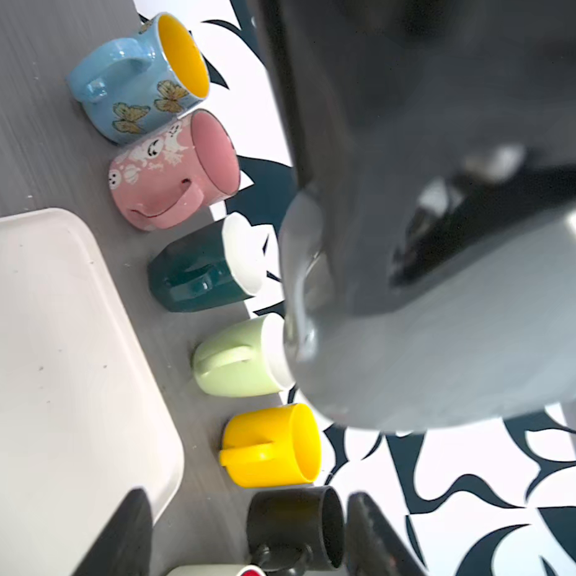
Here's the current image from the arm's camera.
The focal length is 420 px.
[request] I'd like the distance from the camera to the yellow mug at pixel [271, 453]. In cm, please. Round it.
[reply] 44
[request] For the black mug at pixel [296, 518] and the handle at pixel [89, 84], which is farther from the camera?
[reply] black mug
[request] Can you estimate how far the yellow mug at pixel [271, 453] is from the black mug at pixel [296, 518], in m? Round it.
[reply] 0.09
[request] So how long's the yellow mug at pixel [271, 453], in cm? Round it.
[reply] 12
